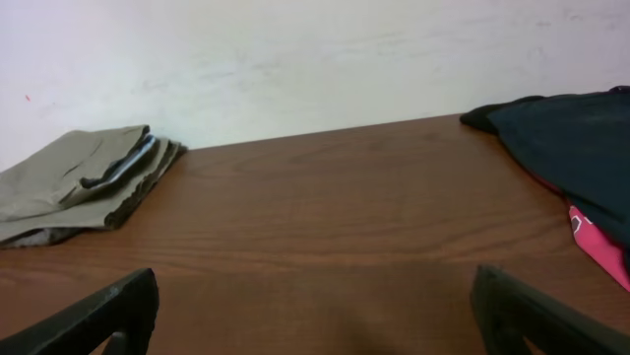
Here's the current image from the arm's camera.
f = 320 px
fingertips to the navy cloth garment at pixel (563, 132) under 80 centimeters?
[A] Yes [B] No
A
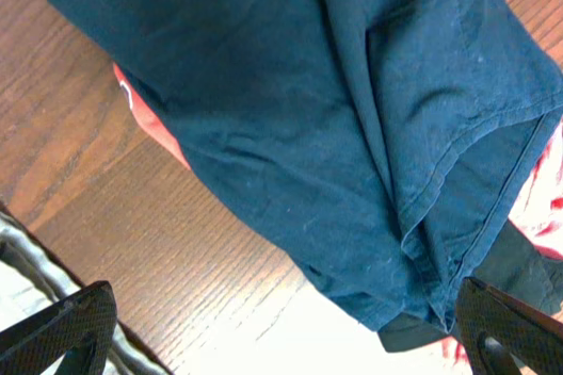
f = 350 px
fingertips to the navy cloth garment at pixel (360, 108) under 10 centimeters?
[A] No [B] Yes
A
